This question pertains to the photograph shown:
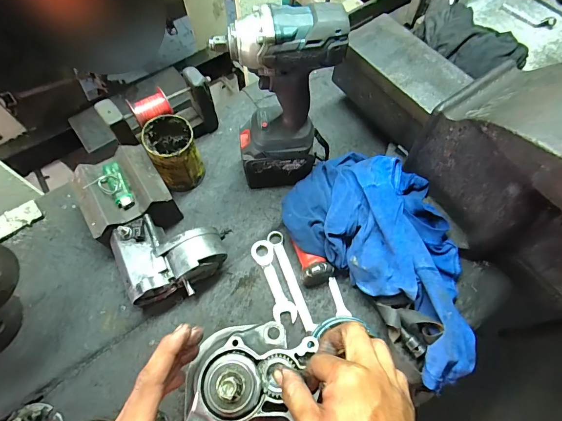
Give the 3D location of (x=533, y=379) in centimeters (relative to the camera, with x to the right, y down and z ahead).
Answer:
(89.8, 59.9, 120.7)

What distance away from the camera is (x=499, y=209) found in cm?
42.9

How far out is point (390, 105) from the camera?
54.3cm

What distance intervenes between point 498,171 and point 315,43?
0.866ft

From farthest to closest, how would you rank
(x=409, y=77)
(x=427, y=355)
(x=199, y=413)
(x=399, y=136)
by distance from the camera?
(x=399, y=136) → (x=409, y=77) → (x=427, y=355) → (x=199, y=413)

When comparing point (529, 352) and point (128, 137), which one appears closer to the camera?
point (128, 137)

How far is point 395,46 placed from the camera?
53.0cm

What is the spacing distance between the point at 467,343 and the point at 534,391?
108.2cm

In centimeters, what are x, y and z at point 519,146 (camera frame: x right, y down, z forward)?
(24.5, -6.6, 34.6)

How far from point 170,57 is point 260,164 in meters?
0.96

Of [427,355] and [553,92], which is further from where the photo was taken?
[427,355]

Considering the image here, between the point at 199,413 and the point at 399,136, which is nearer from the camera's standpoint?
the point at 199,413

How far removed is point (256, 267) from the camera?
0.54m

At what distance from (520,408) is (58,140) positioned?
175.9 centimetres

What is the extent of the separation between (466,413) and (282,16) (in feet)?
4.47

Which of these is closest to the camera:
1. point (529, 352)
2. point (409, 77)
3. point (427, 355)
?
point (427, 355)

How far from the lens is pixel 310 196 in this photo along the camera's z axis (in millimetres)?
525

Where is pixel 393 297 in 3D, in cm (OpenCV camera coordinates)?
(15.9, 12.2, 48.1)

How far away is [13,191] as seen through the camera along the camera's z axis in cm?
68.7

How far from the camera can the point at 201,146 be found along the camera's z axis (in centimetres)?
63.4

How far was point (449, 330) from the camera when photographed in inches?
17.68

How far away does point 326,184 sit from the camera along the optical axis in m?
0.53

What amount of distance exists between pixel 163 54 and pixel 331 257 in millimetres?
1111
